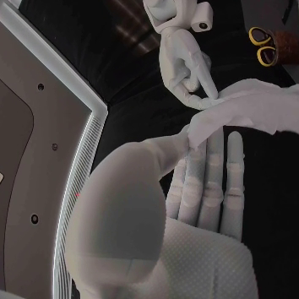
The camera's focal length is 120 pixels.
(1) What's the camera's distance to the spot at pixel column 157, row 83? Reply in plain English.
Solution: Maybe 41.3 inches.
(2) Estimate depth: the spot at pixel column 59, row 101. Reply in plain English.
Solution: Maybe 37.5 inches.
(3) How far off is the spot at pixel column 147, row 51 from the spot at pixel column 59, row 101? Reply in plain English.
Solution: 37.3 inches
